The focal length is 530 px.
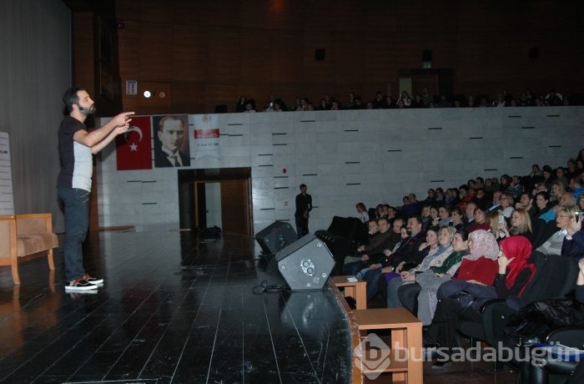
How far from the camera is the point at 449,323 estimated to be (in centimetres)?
392

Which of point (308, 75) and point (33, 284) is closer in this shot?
point (33, 284)

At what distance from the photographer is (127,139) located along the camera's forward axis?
13.0 m

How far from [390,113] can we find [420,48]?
10.1ft

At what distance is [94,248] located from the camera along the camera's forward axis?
310 inches

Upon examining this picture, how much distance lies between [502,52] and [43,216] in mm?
13812

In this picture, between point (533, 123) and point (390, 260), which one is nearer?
point (390, 260)

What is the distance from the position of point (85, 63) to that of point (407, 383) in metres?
10.5

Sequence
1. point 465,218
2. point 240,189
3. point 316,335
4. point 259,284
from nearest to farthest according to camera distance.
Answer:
point 316,335 → point 259,284 → point 465,218 → point 240,189

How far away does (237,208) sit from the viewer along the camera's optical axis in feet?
52.6

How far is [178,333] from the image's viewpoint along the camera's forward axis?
284 cm

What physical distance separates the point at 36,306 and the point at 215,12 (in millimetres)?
12409

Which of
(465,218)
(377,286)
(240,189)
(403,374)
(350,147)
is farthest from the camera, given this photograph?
(240,189)

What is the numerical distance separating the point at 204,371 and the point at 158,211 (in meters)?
11.2

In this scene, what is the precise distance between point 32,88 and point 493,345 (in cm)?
856

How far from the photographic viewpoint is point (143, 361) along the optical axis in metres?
2.38

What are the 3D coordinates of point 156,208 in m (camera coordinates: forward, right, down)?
(13.03, -3.35, 0.40)

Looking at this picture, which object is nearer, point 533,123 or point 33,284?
point 33,284

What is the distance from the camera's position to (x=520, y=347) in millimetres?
3066

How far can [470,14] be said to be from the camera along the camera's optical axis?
1516cm

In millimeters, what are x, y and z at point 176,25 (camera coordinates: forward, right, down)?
(14414, -3155, -4544)

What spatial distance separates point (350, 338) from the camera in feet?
8.85

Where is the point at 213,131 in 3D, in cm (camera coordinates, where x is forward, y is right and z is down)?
(1309, -193, -150)
